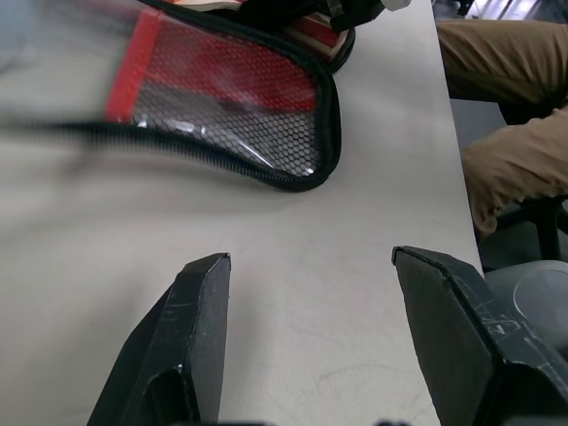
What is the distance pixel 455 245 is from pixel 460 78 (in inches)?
31.06

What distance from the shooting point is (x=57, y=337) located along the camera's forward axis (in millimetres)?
128

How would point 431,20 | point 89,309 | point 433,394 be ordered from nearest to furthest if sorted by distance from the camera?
1. point 433,394
2. point 89,309
3. point 431,20

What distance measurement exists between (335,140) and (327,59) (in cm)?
6.8

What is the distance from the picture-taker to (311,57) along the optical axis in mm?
229

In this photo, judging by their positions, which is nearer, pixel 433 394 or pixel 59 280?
pixel 433 394

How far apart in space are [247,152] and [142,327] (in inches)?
5.06

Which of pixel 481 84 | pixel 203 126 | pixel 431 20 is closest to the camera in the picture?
pixel 203 126

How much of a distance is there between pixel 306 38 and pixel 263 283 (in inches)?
6.64

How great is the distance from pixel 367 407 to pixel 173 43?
20.7 centimetres

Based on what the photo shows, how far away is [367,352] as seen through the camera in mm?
150

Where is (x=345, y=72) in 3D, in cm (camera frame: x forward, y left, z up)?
(25.5, -4.0, 9.3)

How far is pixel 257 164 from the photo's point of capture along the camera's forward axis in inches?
7.13

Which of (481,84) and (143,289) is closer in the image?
(143,289)

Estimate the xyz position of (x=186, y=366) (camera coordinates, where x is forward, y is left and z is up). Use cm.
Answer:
(6.1, 1.6, -2.5)

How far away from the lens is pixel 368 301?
6.42 inches

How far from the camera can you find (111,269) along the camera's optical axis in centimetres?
14.5

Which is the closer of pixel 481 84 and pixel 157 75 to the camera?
pixel 157 75

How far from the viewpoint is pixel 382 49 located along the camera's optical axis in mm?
284

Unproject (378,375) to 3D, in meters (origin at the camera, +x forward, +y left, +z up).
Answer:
(0.145, -0.036, -0.062)

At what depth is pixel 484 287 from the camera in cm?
7.4

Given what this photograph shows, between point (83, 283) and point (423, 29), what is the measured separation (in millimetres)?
315

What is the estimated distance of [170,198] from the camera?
0.170 metres
